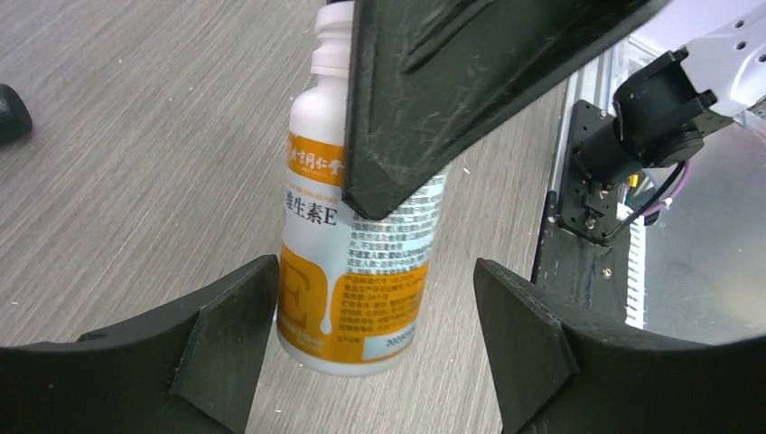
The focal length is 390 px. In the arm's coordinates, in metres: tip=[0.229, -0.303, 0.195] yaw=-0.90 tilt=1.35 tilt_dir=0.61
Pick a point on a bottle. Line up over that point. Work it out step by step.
Bottle: at (348, 271)
Spot straight below the gripper: (374, 266)
Gap right in the picture ≈ -0.015 m
Gap up in the picture ≈ -0.015 m
Picture right, in the arm's axes = (cos(yaw), sin(yaw)) = (cos(-0.90), sin(-0.90)) = (0.622, -0.783)
Picture up, in the arm's axes = (-sin(yaw), cos(yaw)) = (0.783, 0.622)
Move = gap right * picture right + gap up * picture up = -0.015 * (0.622, -0.783) + (-0.015) * (0.783, 0.622) = (-0.021, 0.002) m
Target = tip + move = (0.229, -0.303) + (-0.021, 0.002) = (0.208, -0.301) m
Distance to move = sqrt((-0.021)^2 + 0.002^2) = 0.021 m
Already lined up (within 0.02 m)? 0.021 >= 0.02, so no
